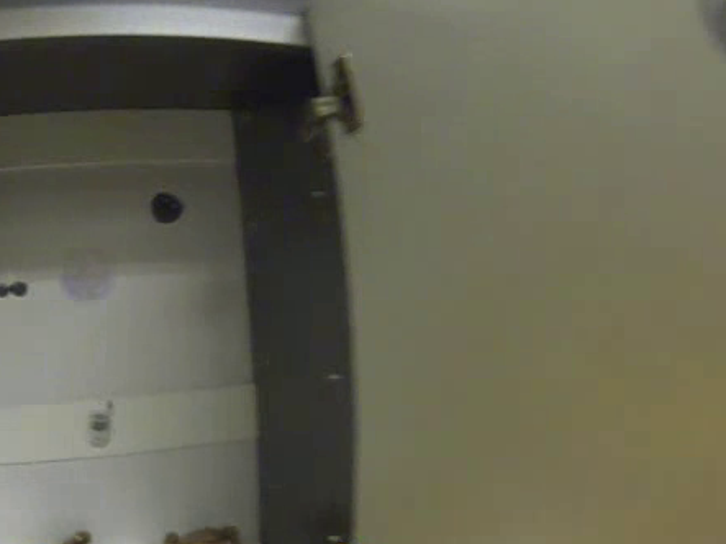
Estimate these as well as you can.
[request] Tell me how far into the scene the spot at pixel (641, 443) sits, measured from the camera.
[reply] Roughly 17.9 cm
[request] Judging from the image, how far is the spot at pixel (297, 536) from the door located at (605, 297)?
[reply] Roughly 40.9 cm
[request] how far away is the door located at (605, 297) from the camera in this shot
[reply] Roughly 20.2 cm
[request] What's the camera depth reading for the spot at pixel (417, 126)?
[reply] Roughly 29.7 cm
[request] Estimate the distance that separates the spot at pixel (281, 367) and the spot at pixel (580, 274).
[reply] Roughly 34.6 cm
